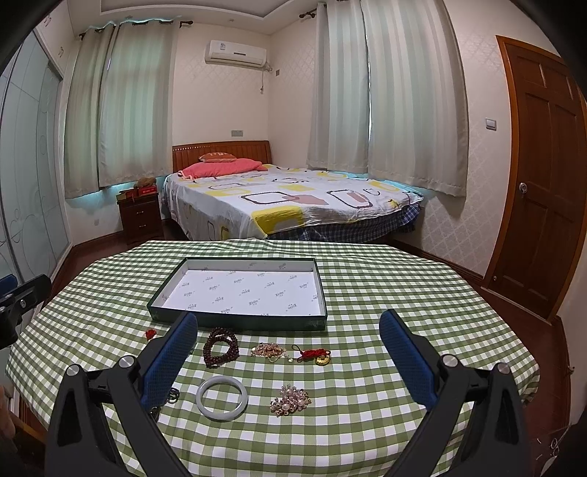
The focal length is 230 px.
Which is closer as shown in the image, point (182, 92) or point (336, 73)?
point (336, 73)

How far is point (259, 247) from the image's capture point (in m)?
0.701

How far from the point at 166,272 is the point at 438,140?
1.793 metres

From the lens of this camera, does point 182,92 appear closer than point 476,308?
No

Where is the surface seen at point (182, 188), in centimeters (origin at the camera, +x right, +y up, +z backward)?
(-83.9, 50.7, -161.9)

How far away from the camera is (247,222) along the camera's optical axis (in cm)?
78.4

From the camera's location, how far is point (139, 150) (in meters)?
1.908

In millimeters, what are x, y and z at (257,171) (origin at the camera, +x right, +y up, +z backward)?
(-328, 911, -2426)

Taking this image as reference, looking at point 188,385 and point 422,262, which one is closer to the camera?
point 188,385

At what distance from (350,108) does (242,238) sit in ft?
5.636

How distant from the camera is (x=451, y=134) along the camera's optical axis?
3.596 ft

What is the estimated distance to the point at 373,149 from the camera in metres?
1.707

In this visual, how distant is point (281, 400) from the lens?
0.791 ft

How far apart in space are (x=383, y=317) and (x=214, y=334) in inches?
12.06

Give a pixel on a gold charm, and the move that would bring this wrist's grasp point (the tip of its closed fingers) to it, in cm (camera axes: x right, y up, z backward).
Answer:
(316, 356), offset (4.3, -12.1, -18.1)

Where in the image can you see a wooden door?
(543, 184)

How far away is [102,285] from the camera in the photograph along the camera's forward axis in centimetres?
45.6

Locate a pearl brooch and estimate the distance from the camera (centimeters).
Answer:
[291,400], 24.1 centimeters

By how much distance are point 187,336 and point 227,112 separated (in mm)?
3096

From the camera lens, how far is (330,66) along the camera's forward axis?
1.634 m
